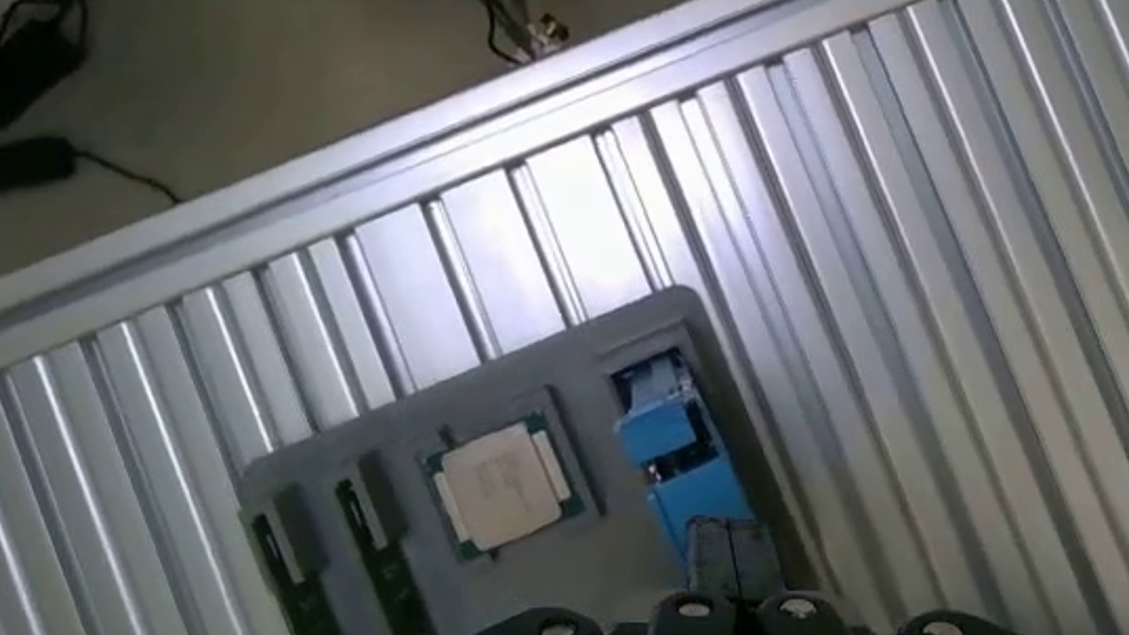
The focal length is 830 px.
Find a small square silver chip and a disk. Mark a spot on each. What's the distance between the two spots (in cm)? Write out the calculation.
Small square silver chip: at (499, 484), depth ~ 32.5 cm
Disk: at (663, 440), depth ~ 18.7 cm
Gap across the image ~ 8.4 cm
Depth gap = 32.5 - 18.7 = 13.8 cm
Total distance = sqrt(gap across the image**2 + depth gap**2) = sqrt(8.4**2 + 13.8**2) = 16.2 cm
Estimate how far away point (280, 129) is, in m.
1.204
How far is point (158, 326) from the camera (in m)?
0.352
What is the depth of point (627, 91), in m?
0.357
